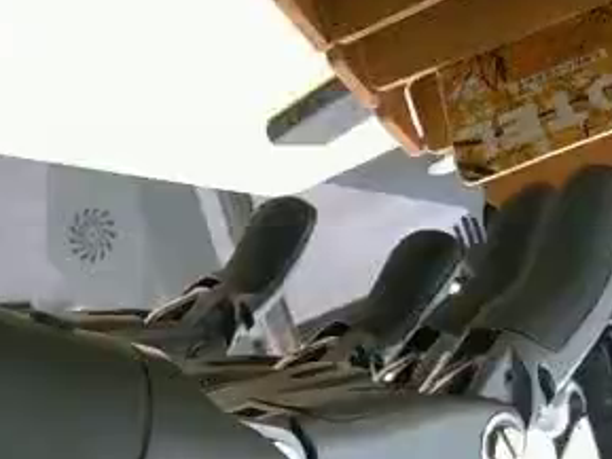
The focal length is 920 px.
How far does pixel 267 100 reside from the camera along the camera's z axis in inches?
20.42

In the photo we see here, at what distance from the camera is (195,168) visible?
595mm

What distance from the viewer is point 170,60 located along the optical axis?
0.435m

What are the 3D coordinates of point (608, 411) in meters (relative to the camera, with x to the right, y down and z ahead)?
(0.670, 0.404, 1.980)

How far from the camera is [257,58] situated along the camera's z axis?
463 millimetres

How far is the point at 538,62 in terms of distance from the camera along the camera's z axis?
20.8 cm

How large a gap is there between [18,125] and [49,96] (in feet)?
0.100

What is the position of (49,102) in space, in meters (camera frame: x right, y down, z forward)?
(-0.115, -0.059, 0.437)

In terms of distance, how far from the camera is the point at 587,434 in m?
1.974

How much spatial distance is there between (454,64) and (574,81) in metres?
0.033

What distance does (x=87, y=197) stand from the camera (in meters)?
1.573

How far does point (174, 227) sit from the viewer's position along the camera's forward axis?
163.0 cm

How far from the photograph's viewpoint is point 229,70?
18.36 inches

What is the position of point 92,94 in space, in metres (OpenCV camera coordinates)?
(-0.097, -0.064, 0.441)
